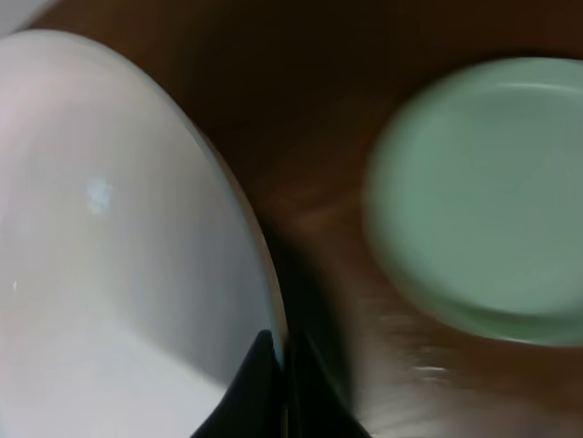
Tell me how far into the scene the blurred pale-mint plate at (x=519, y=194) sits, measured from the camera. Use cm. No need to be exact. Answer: 27 cm
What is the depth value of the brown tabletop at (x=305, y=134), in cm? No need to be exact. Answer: 32 cm
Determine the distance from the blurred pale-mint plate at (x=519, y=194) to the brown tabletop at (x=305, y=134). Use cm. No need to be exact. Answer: 16 cm
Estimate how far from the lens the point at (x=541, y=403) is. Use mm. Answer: 272 mm
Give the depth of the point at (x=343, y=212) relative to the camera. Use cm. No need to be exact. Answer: 31 cm
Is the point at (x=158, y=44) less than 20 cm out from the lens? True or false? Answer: False
